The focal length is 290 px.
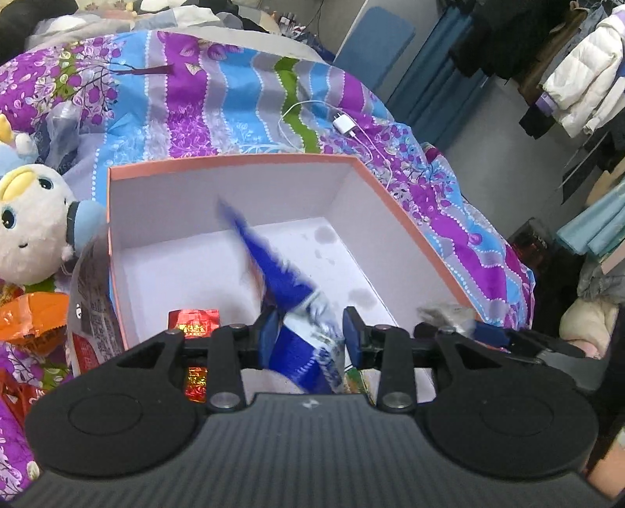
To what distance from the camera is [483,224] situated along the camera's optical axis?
0.64 m

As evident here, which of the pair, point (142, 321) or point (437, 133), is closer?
point (142, 321)

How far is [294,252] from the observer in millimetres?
395

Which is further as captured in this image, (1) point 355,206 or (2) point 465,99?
(2) point 465,99

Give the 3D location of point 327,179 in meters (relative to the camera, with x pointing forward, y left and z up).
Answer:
(0.392, -0.021, 0.089)

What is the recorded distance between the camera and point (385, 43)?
130.1 cm

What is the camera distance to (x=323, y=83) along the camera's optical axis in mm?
641

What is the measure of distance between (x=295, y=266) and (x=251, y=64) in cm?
45.6

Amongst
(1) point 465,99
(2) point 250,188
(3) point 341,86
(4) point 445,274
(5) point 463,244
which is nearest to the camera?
(4) point 445,274

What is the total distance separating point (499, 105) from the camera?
5.337 ft

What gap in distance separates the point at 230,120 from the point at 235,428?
1.878 ft

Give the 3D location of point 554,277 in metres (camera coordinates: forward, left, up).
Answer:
(1.153, -1.299, -0.171)

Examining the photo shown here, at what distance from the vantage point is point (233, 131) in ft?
1.66

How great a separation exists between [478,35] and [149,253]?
1.38 m

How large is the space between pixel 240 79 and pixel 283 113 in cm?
13.1

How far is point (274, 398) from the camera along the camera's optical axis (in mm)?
60

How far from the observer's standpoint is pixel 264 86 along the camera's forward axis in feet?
1.78

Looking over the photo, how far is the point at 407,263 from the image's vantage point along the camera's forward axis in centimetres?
34.6

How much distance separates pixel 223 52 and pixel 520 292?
859 millimetres

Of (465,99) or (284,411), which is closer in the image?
(284,411)

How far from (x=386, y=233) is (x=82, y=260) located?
32.9 cm

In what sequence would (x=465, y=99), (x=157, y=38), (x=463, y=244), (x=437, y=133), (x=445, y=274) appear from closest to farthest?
(x=445, y=274) < (x=157, y=38) < (x=463, y=244) < (x=465, y=99) < (x=437, y=133)

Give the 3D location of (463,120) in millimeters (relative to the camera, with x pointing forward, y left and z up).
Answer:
(1882, -1164, 955)
